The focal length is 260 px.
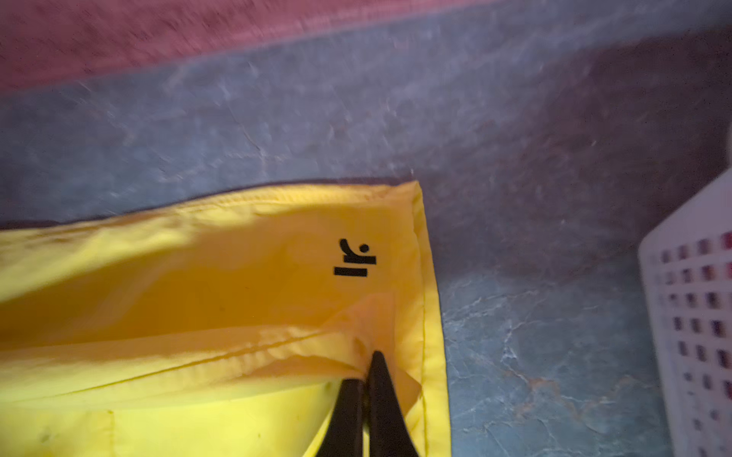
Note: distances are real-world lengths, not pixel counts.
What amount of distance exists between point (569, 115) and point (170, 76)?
399mm

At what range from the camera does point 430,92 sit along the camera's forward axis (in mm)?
225

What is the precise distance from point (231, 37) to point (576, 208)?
0.370 meters

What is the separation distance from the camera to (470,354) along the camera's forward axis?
172 millimetres

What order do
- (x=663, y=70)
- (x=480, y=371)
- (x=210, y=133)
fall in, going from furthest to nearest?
(x=210, y=133) > (x=663, y=70) > (x=480, y=371)

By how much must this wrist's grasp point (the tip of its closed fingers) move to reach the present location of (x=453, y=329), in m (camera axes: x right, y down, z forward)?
(0.065, 0.019, 0.083)

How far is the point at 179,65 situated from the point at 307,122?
18.6 centimetres

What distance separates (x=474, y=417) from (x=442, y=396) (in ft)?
0.078

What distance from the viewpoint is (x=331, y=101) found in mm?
243

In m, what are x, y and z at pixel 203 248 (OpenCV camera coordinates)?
(-0.133, 0.020, 0.217)

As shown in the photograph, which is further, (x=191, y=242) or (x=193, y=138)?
(x=193, y=138)

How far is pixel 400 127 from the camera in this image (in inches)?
8.75

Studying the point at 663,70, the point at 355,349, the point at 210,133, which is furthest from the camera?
the point at 210,133

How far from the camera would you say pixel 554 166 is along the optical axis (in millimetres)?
190

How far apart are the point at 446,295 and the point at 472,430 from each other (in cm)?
7.8

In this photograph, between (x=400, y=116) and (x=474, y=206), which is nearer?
(x=474, y=206)

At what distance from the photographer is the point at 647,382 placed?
0.151 meters

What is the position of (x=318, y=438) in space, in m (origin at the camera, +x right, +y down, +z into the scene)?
(-0.027, 0.128, 0.162)

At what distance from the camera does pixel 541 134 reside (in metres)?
0.198

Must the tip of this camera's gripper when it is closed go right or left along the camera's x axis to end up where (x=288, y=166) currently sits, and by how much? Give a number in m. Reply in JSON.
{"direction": "left", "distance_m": 0.065}

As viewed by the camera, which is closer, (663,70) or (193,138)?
(663,70)

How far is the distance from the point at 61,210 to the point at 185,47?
219 millimetres

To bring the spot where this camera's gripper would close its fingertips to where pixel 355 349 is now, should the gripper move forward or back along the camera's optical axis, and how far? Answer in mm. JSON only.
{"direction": "forward", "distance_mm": 21}

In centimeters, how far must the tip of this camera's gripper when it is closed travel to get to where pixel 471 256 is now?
12.6

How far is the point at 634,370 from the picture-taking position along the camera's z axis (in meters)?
0.154

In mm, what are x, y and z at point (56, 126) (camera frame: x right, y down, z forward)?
(-371, -110, 312)

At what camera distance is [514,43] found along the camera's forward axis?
0.724 feet
